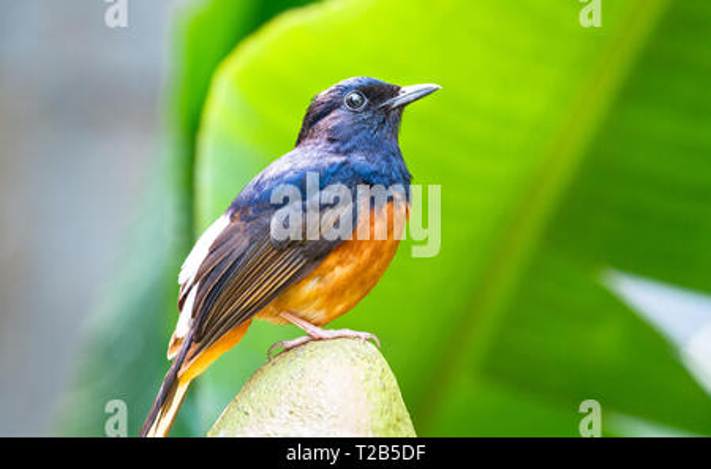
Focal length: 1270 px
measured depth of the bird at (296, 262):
47.0 centimeters.
